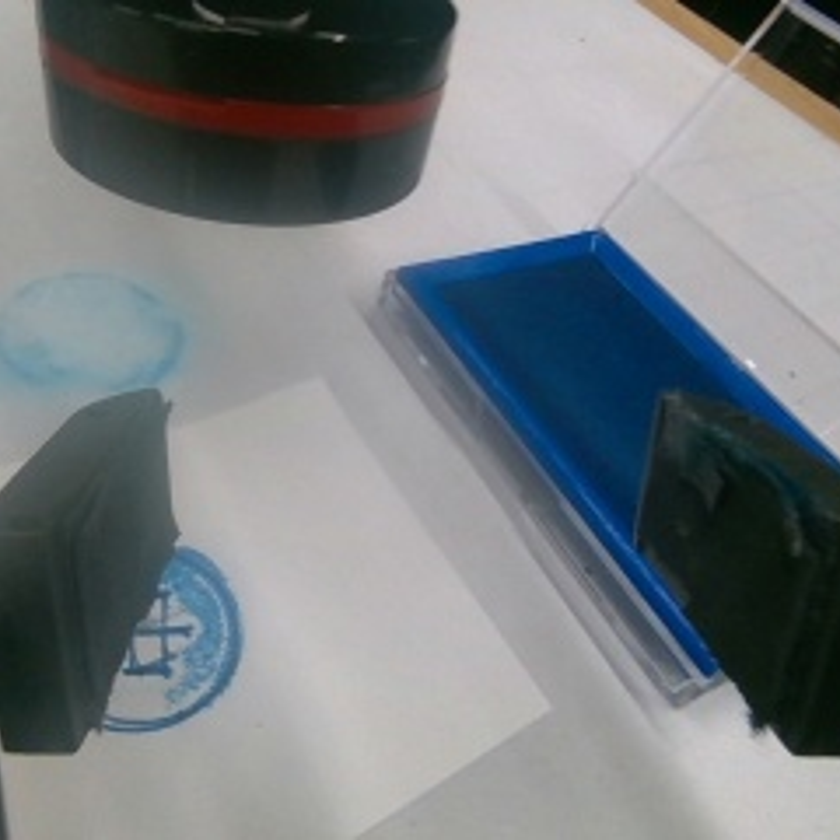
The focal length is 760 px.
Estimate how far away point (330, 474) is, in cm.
19.1
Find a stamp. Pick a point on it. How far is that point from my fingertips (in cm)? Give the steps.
Where the fingertips would meet: at (405, 464), depth ≈ 11.2 cm
Stamp: at (183, 656), depth ≈ 15.4 cm
Forward = object depth - fingertip depth = 15.4 - 11.2 = 4.2 cm
Right of the fingertips ≈ -4.2 cm
Down from the fingertips ≈ 4.1 cm
Total distance = sqrt(forward^2 + right^2 + down^2) = sqrt(4.2^2 + (-4.2)^2 + 4.1^2) = 7.2 cm
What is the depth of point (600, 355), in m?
0.220
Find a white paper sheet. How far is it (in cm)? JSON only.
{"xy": [379, 687], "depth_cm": 15.9}
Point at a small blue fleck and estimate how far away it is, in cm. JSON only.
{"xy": [92, 330], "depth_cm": 20.5}
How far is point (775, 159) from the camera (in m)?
0.364
